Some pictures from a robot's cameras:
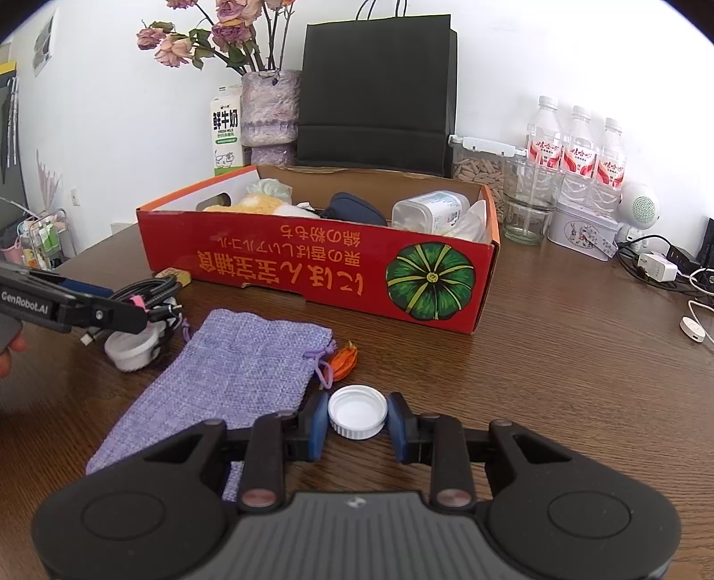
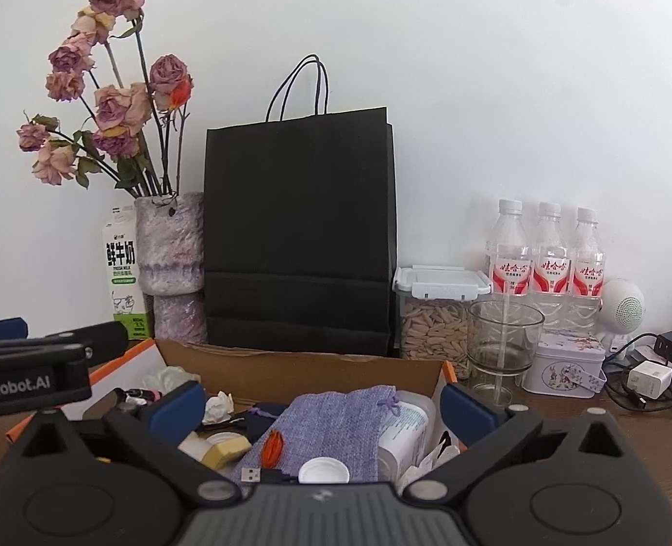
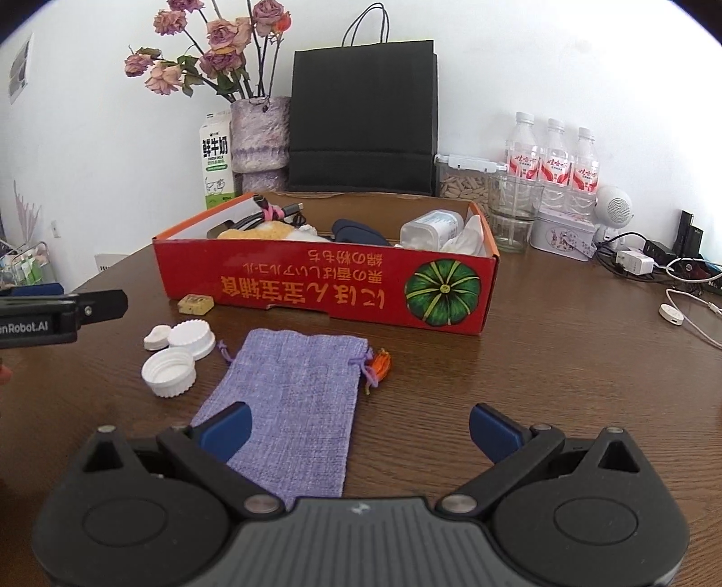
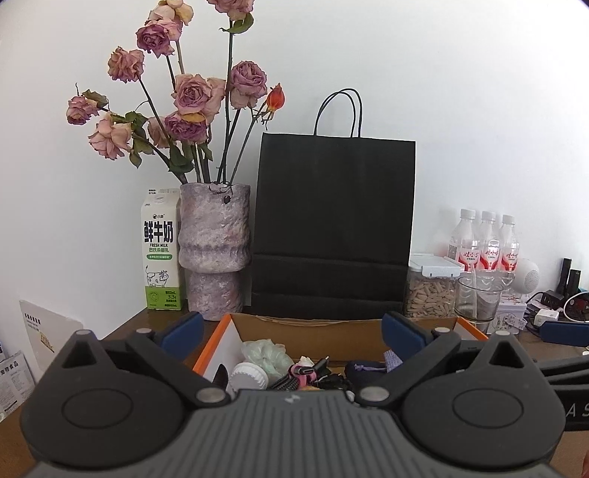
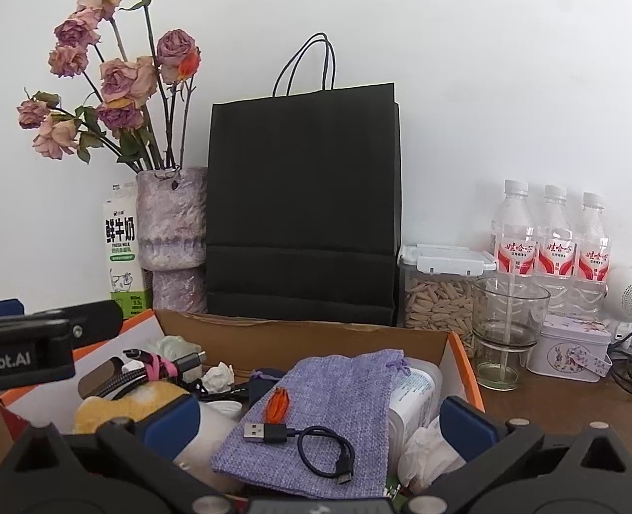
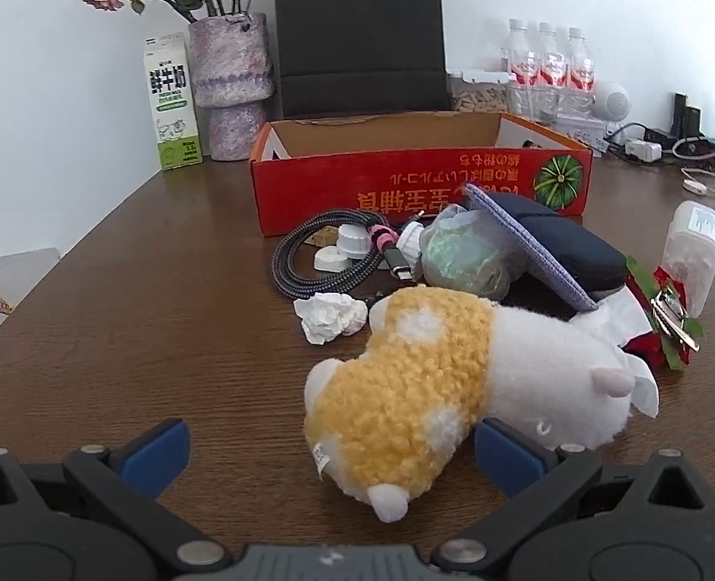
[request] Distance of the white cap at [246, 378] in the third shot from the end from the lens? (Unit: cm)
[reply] About 25.6 cm
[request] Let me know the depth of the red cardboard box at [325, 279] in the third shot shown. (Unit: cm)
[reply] About 27.0 cm
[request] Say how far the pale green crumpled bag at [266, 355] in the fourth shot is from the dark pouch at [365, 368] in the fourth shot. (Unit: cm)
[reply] About 11.0 cm
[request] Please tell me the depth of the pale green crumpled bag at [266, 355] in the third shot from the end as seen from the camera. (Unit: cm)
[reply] About 28.7 cm
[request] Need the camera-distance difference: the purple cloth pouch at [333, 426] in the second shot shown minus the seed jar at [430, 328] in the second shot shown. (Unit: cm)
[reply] About -17.5 cm
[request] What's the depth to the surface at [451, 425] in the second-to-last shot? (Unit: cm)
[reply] About 10.8 cm
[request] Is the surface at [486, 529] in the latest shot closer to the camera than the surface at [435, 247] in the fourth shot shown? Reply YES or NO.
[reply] YES
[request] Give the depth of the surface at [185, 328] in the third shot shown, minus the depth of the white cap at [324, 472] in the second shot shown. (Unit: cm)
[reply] 6.0 cm
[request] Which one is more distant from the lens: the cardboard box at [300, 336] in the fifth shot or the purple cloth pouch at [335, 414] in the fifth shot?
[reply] The cardboard box
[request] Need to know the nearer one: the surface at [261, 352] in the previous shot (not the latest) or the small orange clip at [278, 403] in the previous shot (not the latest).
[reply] The small orange clip at [278, 403] in the previous shot (not the latest)
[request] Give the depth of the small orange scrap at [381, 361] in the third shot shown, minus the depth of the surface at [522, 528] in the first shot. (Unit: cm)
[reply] 18.1 cm
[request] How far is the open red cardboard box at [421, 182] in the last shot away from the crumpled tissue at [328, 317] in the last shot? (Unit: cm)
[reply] About 18.7 cm
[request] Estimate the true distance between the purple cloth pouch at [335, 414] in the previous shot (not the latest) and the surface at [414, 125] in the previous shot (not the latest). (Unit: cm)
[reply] About 41.9 cm
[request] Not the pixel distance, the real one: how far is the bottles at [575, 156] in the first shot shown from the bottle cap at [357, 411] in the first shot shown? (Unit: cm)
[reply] About 52.8 cm
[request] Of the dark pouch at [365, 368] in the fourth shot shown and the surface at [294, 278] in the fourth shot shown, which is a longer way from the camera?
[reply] The surface at [294, 278] in the fourth shot shown
